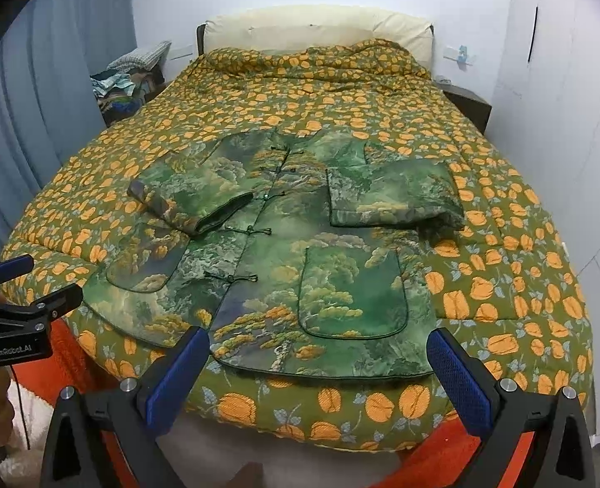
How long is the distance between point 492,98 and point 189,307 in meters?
2.509

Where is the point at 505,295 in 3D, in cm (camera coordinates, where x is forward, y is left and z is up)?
(33.0, -35.2, -8.5)

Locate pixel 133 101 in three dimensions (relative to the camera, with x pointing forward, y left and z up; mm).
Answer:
(1600, 1449, 1218)

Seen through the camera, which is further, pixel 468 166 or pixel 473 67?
pixel 473 67

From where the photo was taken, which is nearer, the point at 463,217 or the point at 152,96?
the point at 463,217

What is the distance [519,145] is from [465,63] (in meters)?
0.797

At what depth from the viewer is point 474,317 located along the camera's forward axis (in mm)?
322

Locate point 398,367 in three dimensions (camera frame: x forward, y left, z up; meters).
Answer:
(0.242, -0.107, -0.135)

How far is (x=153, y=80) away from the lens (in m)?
1.752

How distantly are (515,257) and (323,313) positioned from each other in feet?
1.338

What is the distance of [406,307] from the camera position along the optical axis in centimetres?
30.1

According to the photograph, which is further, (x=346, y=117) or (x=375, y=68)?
(x=375, y=68)

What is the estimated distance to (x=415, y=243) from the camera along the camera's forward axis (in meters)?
0.381

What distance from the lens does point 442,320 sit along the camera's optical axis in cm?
32.6

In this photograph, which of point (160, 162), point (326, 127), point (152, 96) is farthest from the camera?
point (152, 96)

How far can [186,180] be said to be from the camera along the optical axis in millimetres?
500

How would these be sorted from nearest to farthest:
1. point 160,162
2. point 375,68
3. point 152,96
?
point 160,162 → point 375,68 → point 152,96

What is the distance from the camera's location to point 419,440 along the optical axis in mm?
228

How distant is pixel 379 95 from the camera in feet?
3.302

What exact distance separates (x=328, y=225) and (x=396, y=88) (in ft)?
3.774

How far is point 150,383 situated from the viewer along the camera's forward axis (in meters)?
0.070

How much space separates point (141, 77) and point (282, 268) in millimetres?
2401

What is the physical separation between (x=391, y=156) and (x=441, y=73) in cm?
172.3
